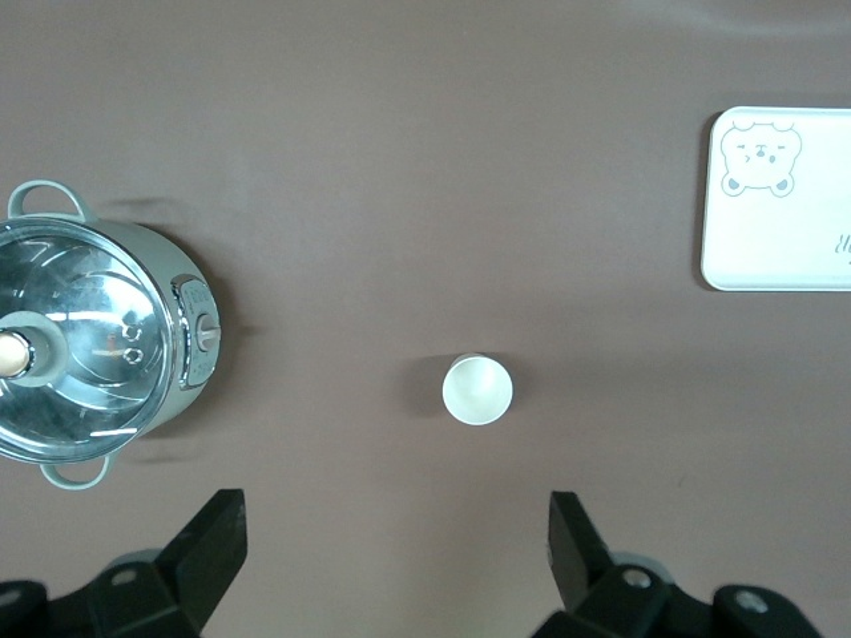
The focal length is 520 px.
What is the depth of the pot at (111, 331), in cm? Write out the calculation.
Physical size: about 25.5 cm
Edge pixels: (110, 222), (110, 469)
Apparent size = 469 - 222 = 247 px
Distance = focal length * physical size / apparent size = 520 * 25.5 / 247 = 53.7 cm
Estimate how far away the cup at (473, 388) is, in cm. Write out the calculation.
Physical size: about 7.7 cm
Edge pixels: (446, 375), (508, 406)
Apparent size = sqrt((508 - 446)^2 + (406 - 375)^2) = 69 px
Distance = focal length * physical size / apparent size = 520 * 7.7 / 69 = 58.0 cm
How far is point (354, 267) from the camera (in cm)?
62.9
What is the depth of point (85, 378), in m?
0.565
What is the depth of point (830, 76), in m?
0.625
